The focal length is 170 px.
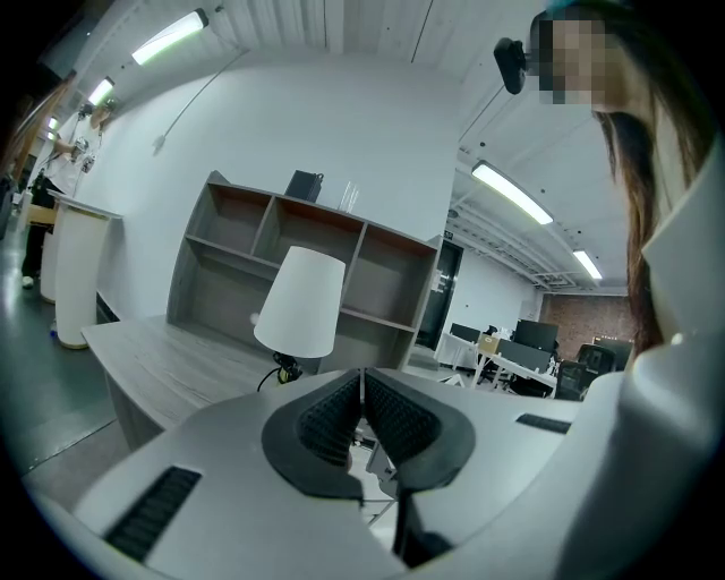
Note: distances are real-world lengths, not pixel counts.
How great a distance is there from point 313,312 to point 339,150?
2.417ft

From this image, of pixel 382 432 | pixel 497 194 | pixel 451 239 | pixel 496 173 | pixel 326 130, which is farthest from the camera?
pixel 451 239

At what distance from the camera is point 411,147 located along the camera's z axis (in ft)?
2.172

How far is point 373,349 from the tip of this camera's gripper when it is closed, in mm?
547

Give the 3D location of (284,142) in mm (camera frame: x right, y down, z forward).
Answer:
(-355, -670, 599)

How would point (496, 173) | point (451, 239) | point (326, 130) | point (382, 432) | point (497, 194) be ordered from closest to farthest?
1. point (382, 432)
2. point (326, 130)
3. point (496, 173)
4. point (497, 194)
5. point (451, 239)

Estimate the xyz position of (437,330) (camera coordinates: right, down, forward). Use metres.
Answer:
(1.618, 0.902, 3.456)

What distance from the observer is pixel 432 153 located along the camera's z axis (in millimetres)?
676

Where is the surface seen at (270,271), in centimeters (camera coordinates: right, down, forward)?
(-34.0, -6.3, 58.2)

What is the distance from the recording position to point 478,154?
1.437 meters

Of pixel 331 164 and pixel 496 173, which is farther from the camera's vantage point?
pixel 496 173

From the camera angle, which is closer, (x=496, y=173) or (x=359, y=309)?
(x=359, y=309)

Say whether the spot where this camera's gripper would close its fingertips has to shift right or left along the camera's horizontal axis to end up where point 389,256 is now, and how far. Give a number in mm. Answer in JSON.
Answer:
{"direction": "right", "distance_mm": 91}

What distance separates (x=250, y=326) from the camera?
0.580 m

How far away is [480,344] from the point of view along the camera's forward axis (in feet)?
7.468

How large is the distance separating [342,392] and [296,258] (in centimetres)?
23.2

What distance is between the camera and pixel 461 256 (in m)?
3.428

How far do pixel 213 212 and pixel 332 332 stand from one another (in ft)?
2.273

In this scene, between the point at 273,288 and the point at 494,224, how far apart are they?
349.0cm

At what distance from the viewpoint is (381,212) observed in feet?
2.100

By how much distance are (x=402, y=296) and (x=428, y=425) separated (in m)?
0.600

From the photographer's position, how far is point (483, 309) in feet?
11.458

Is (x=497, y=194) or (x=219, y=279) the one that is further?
(x=497, y=194)

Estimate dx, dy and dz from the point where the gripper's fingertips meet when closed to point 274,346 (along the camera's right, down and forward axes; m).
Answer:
(-0.147, 0.038, 0.136)

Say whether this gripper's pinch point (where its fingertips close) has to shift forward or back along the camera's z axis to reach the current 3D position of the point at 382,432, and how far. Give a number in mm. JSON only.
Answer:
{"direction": "back", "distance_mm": 26}

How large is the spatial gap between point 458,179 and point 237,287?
2.675m

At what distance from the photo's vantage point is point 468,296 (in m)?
3.448
